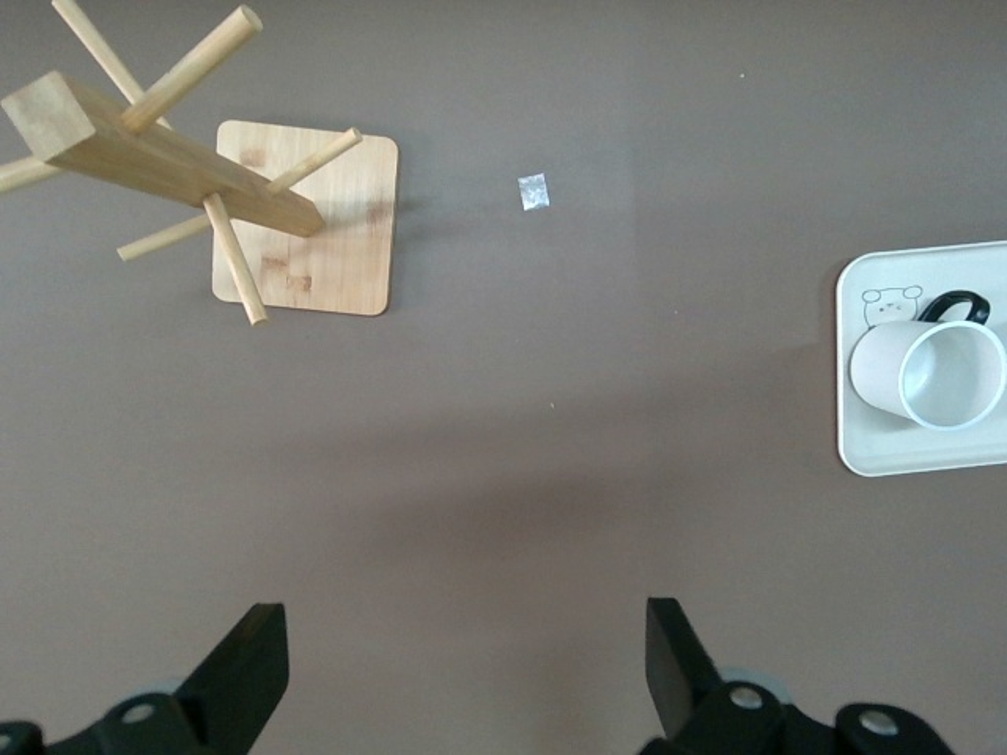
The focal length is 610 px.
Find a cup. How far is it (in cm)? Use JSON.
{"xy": [929, 370], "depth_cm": 59.5}
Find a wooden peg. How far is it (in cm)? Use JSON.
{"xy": [214, 205], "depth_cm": 33.6}
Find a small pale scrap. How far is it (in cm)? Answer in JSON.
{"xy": [532, 187], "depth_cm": 55.8}
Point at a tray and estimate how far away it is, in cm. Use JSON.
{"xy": [883, 287], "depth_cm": 58.0}
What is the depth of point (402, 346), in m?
0.576
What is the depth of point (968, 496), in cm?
61.6
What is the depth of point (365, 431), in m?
0.587
